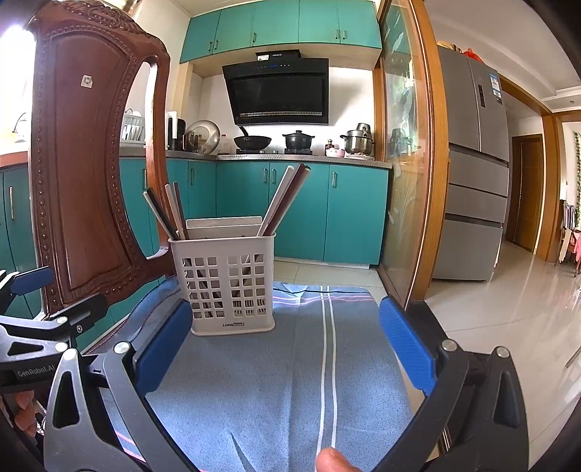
From the lens, pixel (191, 173) is about 126 cm away.
Pixel (230, 247) appears at a camera distance of 28 cm.
Measured from the camera, pixel (355, 392) is 20 cm away.
Of pixel (362, 87) and pixel (190, 160), the one nearer the lens is pixel (190, 160).
The image puts pixel (292, 125) at a depth of 185 cm.
